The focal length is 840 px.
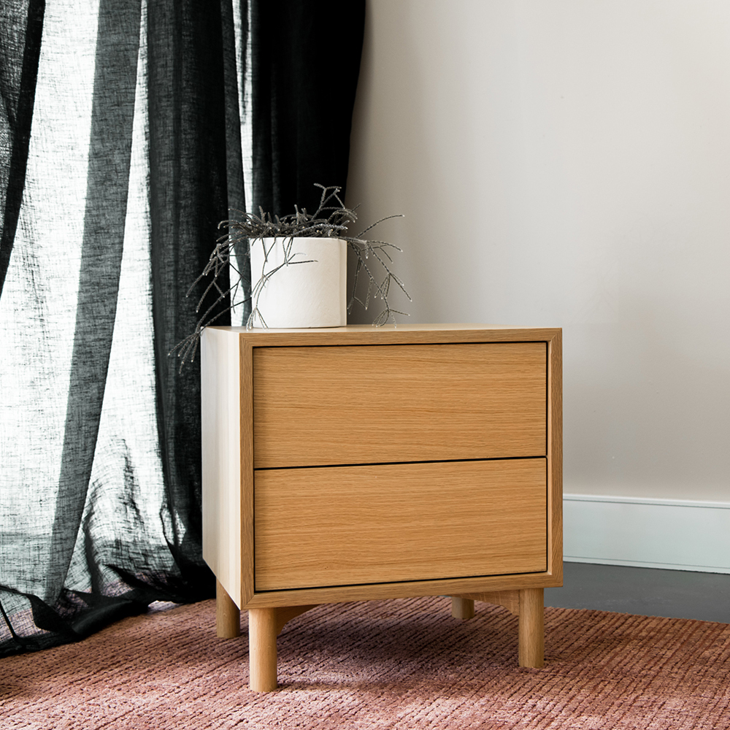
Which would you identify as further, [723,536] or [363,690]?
[723,536]

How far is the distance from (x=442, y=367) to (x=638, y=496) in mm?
867

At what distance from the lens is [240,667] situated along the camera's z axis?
1.26 meters

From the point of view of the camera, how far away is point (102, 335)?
1.43 m

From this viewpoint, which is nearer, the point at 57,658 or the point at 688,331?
the point at 57,658

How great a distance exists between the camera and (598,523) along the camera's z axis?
6.12ft

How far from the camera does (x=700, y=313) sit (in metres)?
1.79

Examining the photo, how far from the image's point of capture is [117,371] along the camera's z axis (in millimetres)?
1549

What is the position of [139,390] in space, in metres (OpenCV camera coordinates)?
(-0.42, 0.05, 1.57)

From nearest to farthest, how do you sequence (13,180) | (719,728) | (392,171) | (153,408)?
(719,728)
(13,180)
(153,408)
(392,171)

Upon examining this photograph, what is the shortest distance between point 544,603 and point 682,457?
0.48 metres

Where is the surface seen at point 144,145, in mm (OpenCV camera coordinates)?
(-409, -408, 1555)

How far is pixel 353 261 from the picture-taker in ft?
6.63

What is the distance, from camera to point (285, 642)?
54.3 inches

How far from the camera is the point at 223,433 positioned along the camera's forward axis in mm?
1227

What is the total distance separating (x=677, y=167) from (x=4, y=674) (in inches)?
62.4

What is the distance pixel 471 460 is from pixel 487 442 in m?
0.04

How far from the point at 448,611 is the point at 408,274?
0.81 meters

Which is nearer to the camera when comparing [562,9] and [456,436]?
[456,436]

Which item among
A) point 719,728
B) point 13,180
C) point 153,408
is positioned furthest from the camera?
point 153,408

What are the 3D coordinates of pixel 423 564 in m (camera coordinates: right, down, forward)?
(0.08, 0.29, 1.20)

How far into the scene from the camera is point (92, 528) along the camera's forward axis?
4.92 ft

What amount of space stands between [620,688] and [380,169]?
1.29 m
